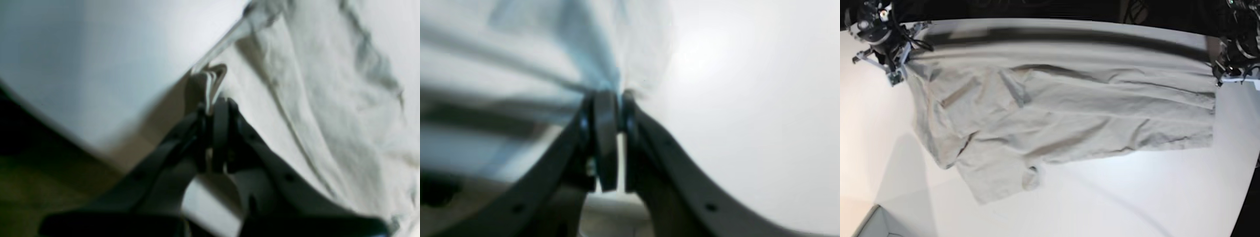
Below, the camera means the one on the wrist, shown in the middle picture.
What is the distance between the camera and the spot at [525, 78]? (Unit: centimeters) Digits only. 13.4
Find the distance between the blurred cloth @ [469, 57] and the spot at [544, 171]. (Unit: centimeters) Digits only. 9.7
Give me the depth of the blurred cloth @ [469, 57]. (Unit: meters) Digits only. 0.125
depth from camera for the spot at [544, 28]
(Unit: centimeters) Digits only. 13.1
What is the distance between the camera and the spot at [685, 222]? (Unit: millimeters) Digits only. 61
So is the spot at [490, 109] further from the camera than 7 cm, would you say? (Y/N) Y
